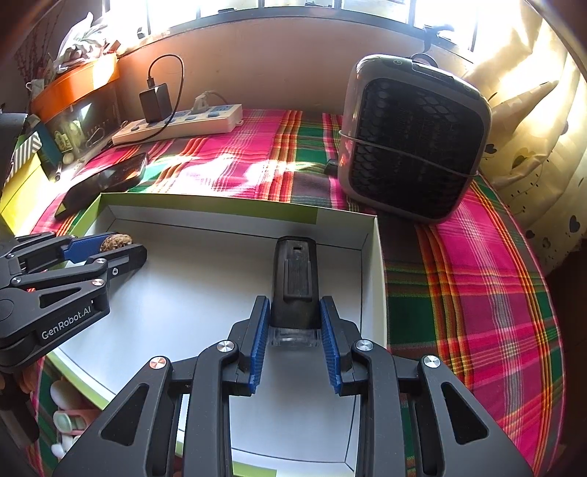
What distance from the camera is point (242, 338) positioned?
0.269 ft

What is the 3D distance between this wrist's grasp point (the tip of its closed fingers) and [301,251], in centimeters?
3.4

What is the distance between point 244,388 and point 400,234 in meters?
0.166

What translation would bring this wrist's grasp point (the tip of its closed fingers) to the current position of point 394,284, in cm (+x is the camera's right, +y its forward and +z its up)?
(7.2, 1.8, 0.9)

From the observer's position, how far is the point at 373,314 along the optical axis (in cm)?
10.8

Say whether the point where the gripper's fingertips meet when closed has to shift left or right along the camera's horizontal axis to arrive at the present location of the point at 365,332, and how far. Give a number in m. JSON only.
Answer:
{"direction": "right", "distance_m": 0.040}

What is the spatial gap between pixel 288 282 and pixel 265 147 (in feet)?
0.673

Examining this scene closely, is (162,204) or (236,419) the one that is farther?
(162,204)

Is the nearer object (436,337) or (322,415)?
(322,415)

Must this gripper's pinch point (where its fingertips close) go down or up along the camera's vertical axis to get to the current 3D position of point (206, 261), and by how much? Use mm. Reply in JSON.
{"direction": "up", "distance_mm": 26}

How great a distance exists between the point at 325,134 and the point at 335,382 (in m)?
0.311

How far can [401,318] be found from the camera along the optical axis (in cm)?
13.1

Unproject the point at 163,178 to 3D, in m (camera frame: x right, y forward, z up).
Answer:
(-0.147, 0.221, 0.078)

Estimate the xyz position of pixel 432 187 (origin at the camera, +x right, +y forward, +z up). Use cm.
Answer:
(10.8, 14.5, 4.5)

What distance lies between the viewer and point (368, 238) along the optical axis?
0.142m

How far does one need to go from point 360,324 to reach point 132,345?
0.148m

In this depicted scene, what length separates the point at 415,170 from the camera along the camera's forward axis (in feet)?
0.470

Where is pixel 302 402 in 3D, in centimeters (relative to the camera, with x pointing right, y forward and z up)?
(0.6, 9.9, -8.3)

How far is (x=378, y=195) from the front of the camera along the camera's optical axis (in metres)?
0.171

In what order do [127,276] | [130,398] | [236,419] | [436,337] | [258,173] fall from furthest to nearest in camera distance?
[258,173] > [127,276] > [436,337] > [236,419] > [130,398]

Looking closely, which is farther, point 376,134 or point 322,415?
point 376,134

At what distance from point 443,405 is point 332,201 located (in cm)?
17.7

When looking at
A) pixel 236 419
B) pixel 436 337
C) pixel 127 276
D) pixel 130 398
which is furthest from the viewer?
pixel 127 276

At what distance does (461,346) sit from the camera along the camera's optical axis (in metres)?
0.114

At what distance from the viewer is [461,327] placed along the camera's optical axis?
12.3cm

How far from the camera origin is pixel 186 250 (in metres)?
0.157

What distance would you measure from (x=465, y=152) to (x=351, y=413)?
7.21 inches
